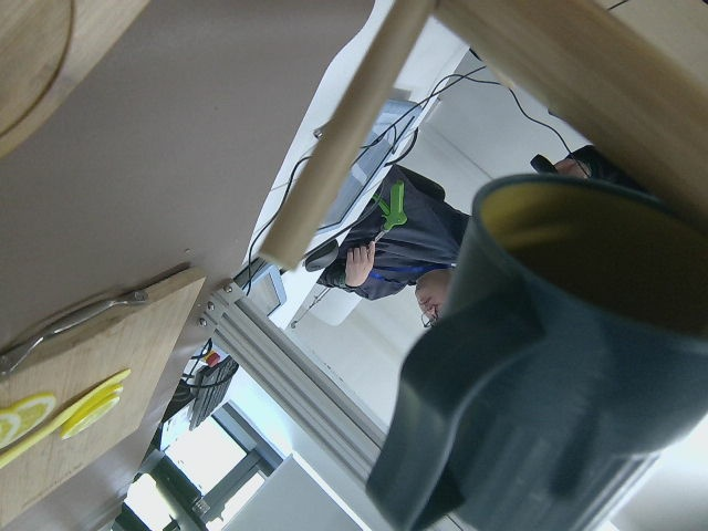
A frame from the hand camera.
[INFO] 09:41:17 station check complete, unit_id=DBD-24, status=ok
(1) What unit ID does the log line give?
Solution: The log line gives the unit ID as DBD-24.
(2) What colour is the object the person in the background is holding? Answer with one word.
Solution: Green
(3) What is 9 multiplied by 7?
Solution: It is 63.
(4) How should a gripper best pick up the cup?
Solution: Grip it firmly by its handle and lift it slowly clear of the wooden rods.
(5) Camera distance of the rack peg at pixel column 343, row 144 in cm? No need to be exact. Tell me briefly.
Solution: Around 12 cm.
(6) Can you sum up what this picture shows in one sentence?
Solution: A tilted view of a room shows a dark blue-grey cup close to the camera beside wooden rods, a wooden board with yellow lemon-like slices on it, and people in the background.
